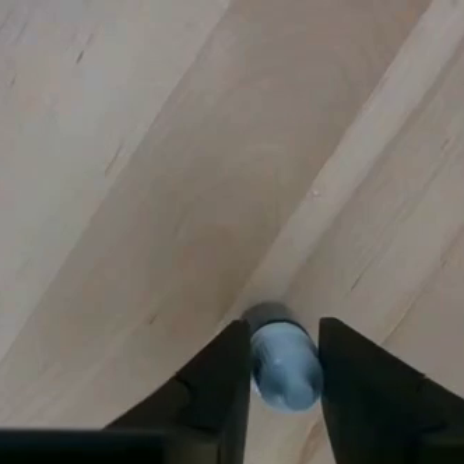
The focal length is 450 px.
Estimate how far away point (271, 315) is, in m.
0.14
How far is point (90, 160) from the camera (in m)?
0.12
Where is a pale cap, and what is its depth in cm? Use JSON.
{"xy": [284, 371], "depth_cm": 9.8}
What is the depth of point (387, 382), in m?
0.07
